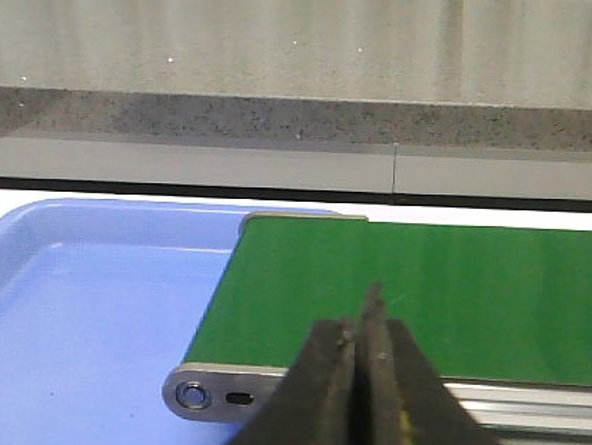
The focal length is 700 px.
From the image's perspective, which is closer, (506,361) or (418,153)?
(506,361)

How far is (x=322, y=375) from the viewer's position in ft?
0.32

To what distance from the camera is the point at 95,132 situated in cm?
62.5

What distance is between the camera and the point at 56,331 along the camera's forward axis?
453 millimetres

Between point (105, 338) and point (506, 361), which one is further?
point (105, 338)

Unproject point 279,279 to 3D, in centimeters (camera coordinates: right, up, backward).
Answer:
(-0.9, -3.1, -37.8)

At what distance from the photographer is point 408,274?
38.2 cm

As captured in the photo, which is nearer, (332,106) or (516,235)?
(516,235)

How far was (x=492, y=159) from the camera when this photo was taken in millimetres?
597

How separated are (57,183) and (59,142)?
0.04 meters

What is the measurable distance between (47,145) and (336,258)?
0.35 meters

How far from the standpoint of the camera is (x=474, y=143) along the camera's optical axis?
0.59m

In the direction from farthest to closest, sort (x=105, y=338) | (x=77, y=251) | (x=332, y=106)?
(x=332, y=106), (x=77, y=251), (x=105, y=338)

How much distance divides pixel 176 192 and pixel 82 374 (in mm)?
262

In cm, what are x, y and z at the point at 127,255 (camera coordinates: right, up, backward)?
(-12.4, -2.4, -53.8)

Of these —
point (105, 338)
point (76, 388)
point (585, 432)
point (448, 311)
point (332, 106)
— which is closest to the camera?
point (585, 432)

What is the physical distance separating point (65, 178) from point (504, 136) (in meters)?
0.39

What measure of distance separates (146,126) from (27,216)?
13.0cm

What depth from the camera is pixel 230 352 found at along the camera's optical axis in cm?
31.9

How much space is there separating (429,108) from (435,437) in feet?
1.71

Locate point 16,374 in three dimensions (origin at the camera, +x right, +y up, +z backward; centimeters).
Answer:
(-15.6, -8.5, -41.6)

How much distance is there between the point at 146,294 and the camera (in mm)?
488

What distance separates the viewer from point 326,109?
588mm
